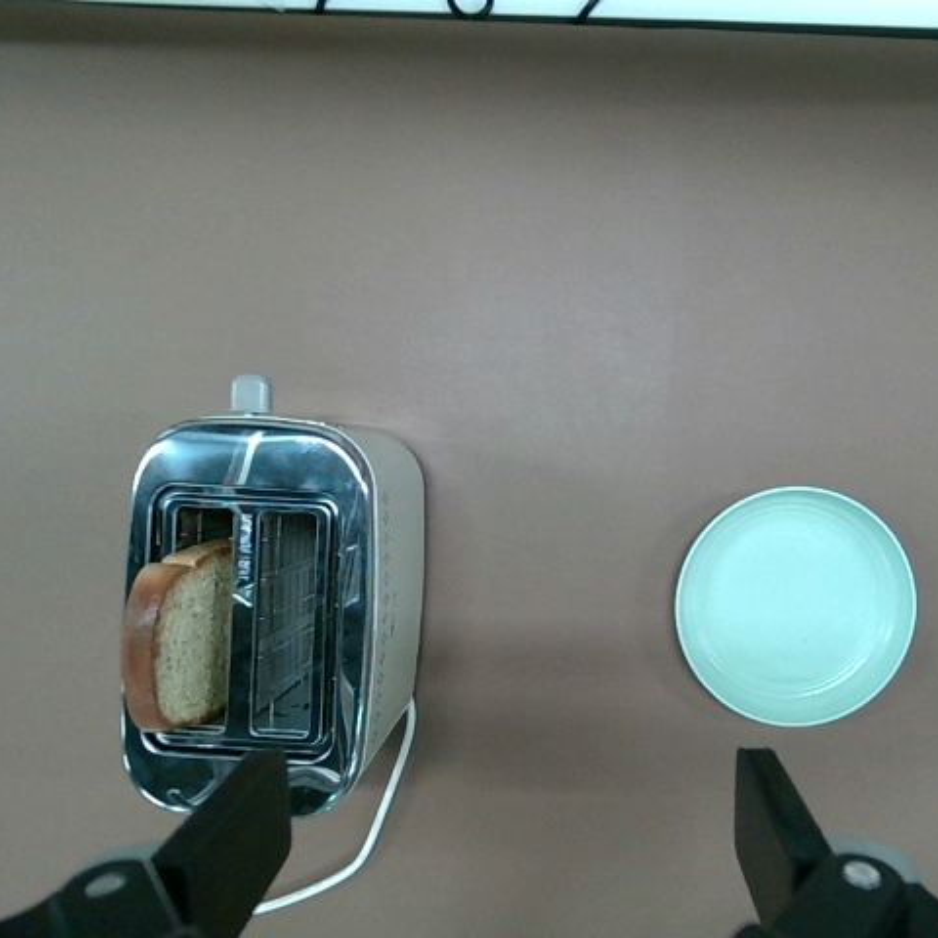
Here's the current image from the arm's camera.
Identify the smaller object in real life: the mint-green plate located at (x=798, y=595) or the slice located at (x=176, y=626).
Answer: the slice
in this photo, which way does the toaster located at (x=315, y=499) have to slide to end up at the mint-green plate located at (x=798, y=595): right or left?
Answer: right
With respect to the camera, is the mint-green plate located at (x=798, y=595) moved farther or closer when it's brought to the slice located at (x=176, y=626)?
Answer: closer
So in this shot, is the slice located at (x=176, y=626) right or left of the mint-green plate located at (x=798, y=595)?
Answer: left
